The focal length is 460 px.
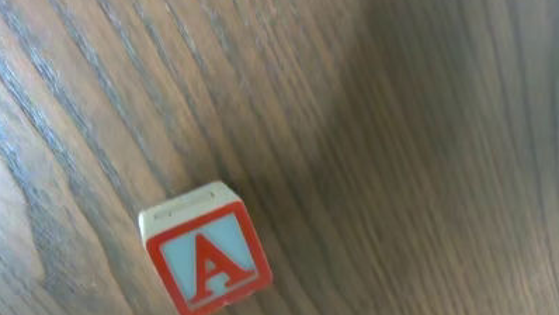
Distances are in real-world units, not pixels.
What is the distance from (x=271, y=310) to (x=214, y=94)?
86 mm

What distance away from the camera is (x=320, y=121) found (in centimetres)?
17.6

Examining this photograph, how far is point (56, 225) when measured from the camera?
15.2 centimetres

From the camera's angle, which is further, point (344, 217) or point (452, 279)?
point (452, 279)

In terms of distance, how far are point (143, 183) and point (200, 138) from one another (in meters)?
0.023

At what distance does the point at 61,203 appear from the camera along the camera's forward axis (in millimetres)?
152

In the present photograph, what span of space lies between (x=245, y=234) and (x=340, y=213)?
0.185 ft

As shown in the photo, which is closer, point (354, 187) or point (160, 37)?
point (160, 37)

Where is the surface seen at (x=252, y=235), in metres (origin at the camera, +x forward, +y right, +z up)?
(0.141, -0.008, -0.024)

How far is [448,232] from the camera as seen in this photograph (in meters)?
0.204

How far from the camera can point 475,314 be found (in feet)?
0.717

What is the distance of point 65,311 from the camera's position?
6.16 inches

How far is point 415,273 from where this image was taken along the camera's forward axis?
0.201 metres

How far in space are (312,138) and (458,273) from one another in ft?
0.341

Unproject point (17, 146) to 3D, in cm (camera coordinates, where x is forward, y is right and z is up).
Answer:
(14.6, -7.6, 0.3)

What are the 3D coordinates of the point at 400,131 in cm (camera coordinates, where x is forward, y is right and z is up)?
(18.8, 5.1, 1.1)

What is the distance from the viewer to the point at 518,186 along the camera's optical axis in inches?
8.46

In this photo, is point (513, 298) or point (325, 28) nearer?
point (325, 28)

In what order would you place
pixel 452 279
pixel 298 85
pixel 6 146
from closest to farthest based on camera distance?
pixel 6 146, pixel 298 85, pixel 452 279

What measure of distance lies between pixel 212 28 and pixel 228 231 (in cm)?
6.8

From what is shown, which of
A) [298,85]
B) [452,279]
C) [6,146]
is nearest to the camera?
[6,146]

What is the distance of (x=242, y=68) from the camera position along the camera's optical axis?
163mm

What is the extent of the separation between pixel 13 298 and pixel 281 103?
106mm
